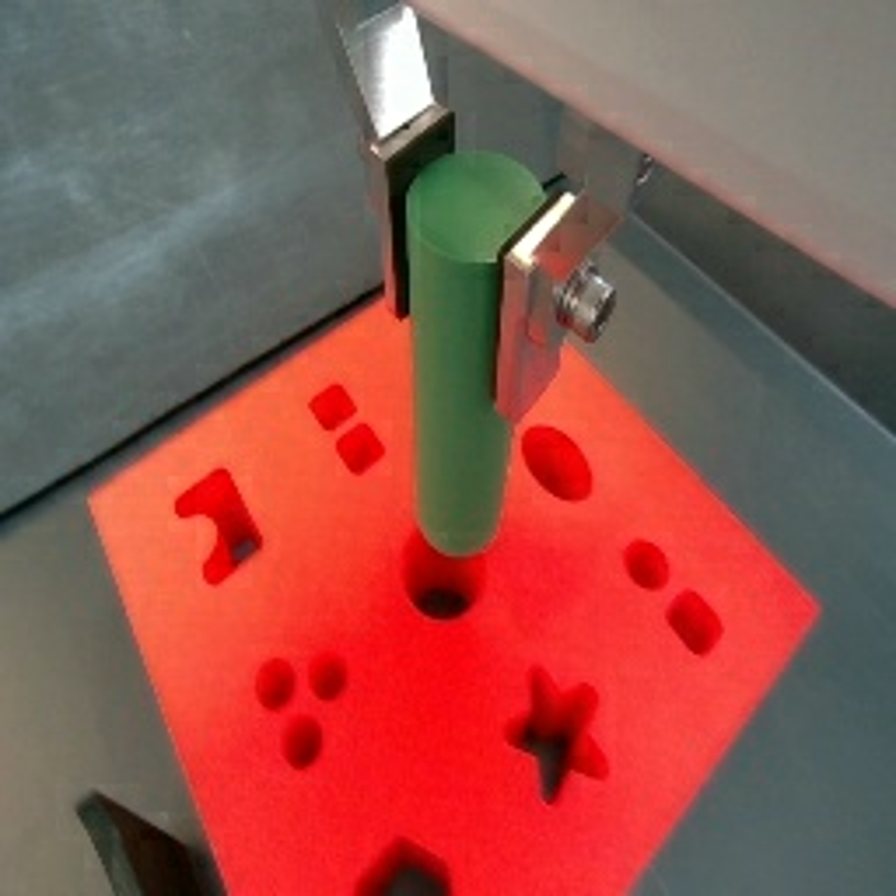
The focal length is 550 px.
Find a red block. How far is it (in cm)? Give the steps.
Location: (351, 705)
Endpoints: (198, 801), (684, 470)
Size in pixels = sqrt((684 - 198)^2 + (801 - 470)^2) = 588 px
Actual size ≈ 22.4 cm
Depth = focal length * actual size / size in pixels = 550 * 22.4 / 588 = 21.0 cm
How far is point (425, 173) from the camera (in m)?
0.129
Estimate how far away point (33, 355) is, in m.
0.294
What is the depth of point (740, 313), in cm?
37.5
